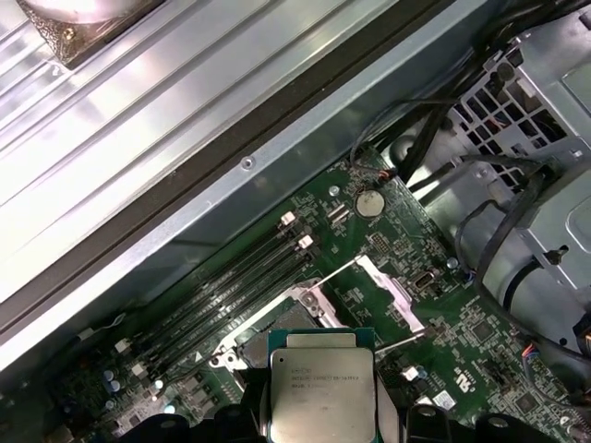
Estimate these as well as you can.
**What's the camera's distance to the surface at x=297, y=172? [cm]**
23.1 cm

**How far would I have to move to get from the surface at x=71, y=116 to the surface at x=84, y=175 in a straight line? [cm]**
5.3 cm

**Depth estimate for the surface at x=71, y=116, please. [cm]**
30.9 cm

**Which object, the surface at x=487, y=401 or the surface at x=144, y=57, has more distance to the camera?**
the surface at x=144, y=57

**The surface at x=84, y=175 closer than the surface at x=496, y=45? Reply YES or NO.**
NO

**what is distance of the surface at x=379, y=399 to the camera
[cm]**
14.0 cm

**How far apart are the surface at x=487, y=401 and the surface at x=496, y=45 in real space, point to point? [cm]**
24.3 cm

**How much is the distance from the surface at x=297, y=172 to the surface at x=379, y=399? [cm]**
13.9 cm

